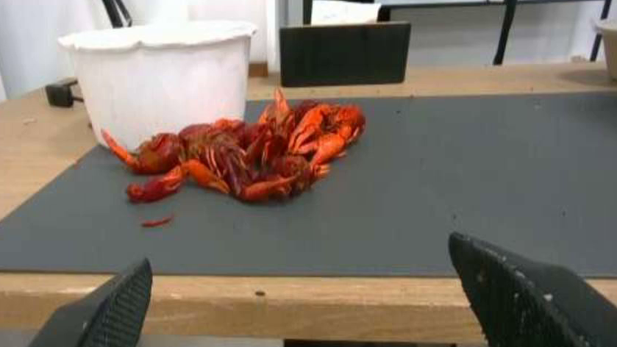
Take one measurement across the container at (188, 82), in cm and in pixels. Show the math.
True size ≈ 18.4 cm
Edge pixels: (82, 93), (247, 76)
Apparent size = √((247 - 82)² + (93 - 76)²) = 166 px
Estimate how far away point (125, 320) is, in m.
0.101
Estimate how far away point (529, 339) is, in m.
0.084
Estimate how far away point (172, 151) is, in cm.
34.8
